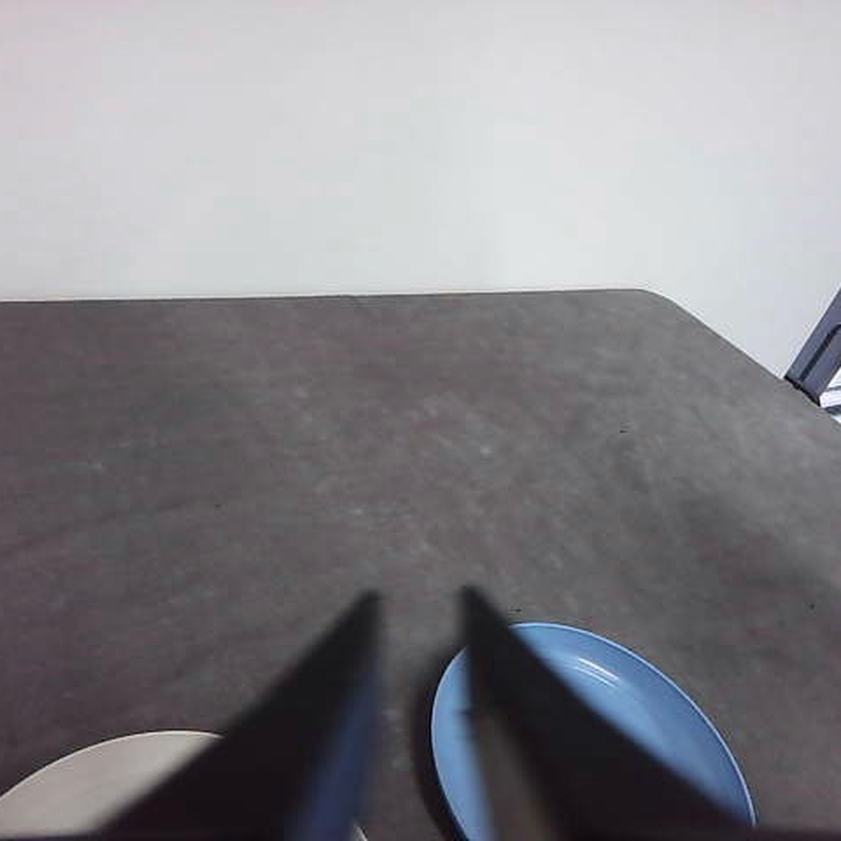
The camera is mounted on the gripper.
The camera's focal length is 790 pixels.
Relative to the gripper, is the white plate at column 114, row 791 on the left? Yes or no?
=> Yes
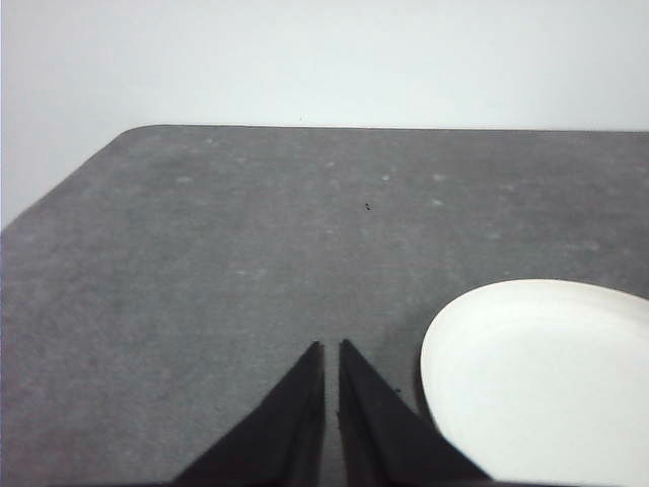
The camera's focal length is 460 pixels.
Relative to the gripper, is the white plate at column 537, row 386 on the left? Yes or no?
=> No
